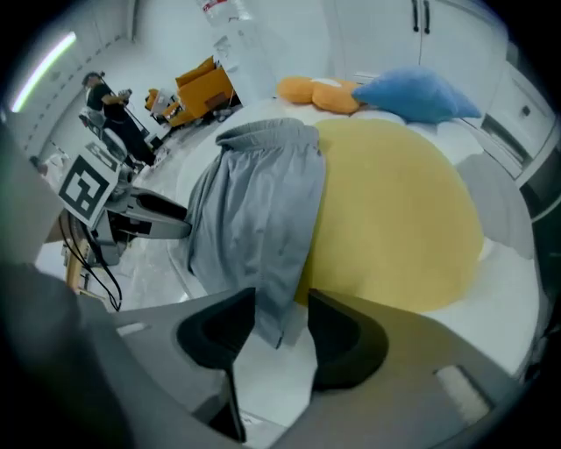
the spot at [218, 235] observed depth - 6.1 in
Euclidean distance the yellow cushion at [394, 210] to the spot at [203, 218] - 9.1 in
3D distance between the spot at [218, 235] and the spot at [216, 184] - 3.3 in
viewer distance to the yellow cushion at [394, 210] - 4.0 in
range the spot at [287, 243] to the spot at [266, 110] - 16.3 in
